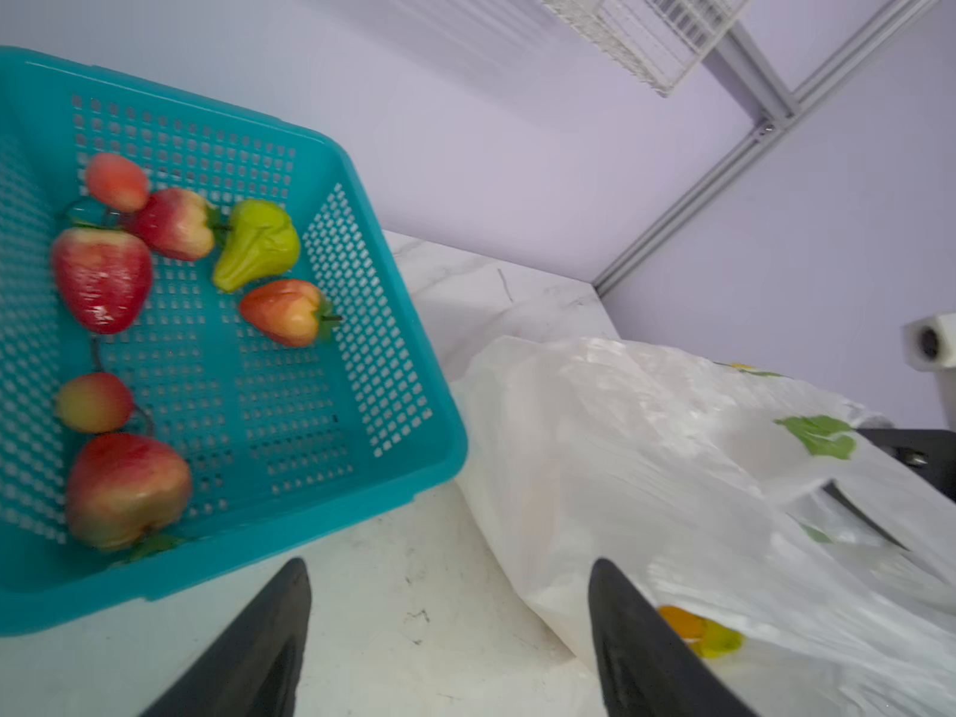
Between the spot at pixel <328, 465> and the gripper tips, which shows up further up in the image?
the spot at pixel <328, 465>
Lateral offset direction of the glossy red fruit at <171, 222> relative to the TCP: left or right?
left
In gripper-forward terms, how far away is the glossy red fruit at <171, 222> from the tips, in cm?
roughly 28.6 centimeters
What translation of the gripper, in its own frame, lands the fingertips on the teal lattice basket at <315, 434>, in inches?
left by 4.6 inches, down by 5.0 inches, forward by 8.8 inches
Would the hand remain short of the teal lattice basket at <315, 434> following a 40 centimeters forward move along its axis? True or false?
false
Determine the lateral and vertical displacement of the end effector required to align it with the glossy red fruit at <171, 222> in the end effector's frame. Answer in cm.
left by 23.0 centimeters, up by 2.8 centimeters
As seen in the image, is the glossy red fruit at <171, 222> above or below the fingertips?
above
